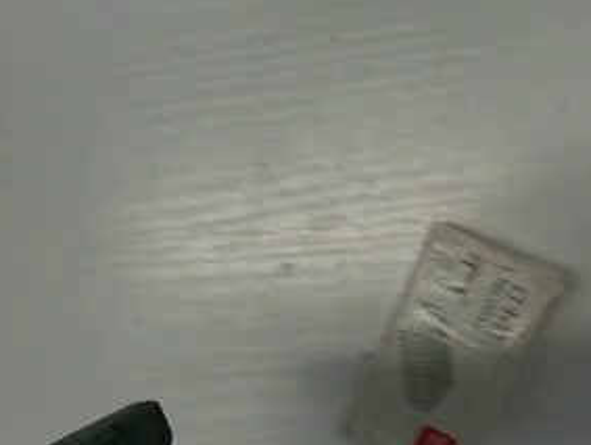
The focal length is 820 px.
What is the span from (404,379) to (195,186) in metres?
0.072

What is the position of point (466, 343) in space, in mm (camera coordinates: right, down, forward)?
(38, 27, 179)

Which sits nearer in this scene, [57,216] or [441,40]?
[441,40]

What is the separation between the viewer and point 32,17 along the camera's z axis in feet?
0.740

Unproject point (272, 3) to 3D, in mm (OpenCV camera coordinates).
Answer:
(-5, -52, 208)

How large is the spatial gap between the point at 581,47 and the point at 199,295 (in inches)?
4.34

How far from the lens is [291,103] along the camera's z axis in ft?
0.676

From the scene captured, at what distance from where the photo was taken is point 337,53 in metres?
0.203

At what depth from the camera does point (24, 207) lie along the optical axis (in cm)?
22.6

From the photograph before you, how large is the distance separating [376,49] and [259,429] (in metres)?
0.098

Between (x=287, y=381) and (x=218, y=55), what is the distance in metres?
0.082

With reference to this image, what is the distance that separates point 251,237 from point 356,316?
1.29 inches

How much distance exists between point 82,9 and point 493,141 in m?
0.108

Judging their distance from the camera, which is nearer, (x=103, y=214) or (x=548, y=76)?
(x=548, y=76)

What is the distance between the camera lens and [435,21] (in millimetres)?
197

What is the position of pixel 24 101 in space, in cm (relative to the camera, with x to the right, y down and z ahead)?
(-6.8, -3.0, 22.6)

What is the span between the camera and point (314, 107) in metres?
0.204

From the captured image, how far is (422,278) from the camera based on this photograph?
183mm

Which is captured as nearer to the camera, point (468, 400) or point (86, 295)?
point (468, 400)

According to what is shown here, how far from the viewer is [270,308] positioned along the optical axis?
0.207 metres

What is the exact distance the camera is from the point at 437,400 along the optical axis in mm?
180
